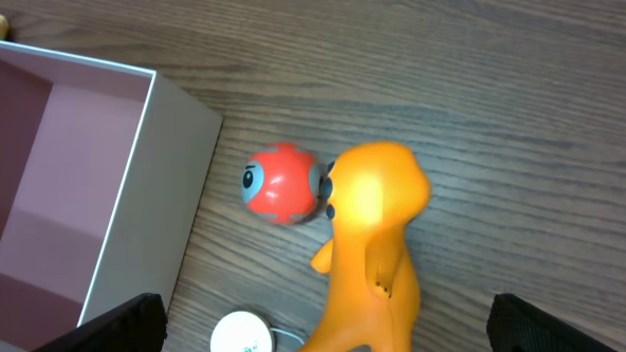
Increasing the gripper's distance from the painted eye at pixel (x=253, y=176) requires a lateral move to the right.
to line up with the gripper, the red ball should go in the frame to the right.
